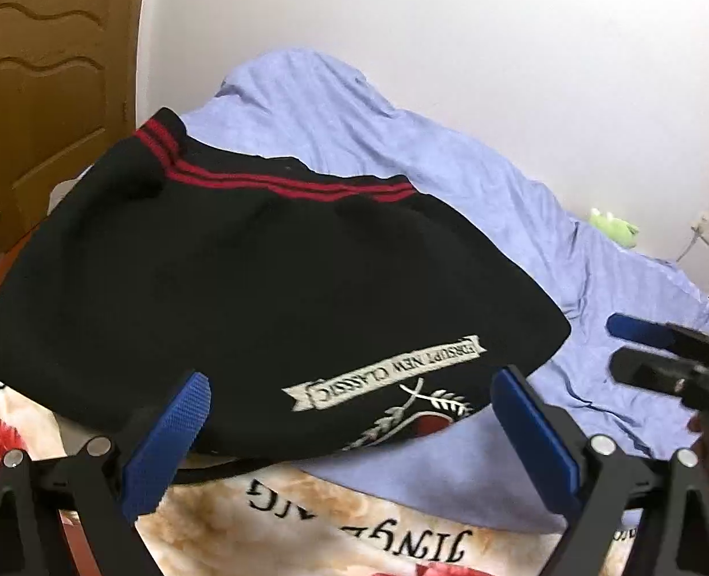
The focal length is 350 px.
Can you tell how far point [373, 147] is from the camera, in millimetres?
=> 645 millimetres
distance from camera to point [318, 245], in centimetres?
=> 34.5 centimetres
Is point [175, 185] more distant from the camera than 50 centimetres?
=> no
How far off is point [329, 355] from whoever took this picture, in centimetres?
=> 26.1 centimetres
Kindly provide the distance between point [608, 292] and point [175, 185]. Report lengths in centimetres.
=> 81.3 centimetres
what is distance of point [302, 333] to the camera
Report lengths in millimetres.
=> 268 millimetres
